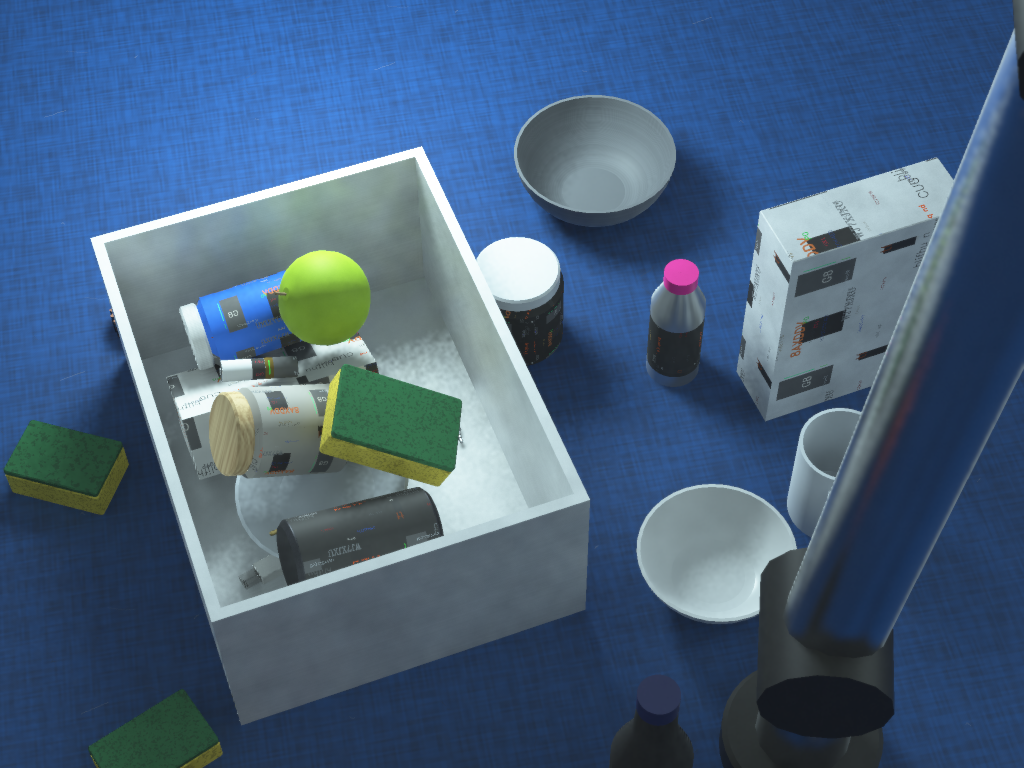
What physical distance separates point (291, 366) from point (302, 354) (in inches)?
1.98

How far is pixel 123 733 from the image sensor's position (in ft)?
4.78

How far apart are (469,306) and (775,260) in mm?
268

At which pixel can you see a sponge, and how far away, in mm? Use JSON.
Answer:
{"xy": [391, 425], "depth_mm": 1489}

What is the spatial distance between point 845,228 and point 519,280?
300 millimetres

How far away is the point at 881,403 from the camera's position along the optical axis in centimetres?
107.2

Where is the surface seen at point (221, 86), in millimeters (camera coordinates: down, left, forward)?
(-311, 304, 1928)

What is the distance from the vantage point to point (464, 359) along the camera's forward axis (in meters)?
1.69

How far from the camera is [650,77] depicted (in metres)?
1.93

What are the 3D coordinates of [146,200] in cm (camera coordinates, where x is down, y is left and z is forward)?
(-18.3, 36.4, 183.4)

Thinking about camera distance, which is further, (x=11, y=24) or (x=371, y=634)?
(x=11, y=24)

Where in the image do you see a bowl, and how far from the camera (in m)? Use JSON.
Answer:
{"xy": [711, 551], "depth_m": 1.580}

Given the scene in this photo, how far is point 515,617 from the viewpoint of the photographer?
151.8cm

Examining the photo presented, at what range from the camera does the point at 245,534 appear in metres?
1.60

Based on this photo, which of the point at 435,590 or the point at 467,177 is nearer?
the point at 435,590

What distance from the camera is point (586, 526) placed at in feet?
4.74

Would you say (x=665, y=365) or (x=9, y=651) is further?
(x=665, y=365)

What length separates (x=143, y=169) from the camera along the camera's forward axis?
6.098ft

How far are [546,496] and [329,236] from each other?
1.099 feet
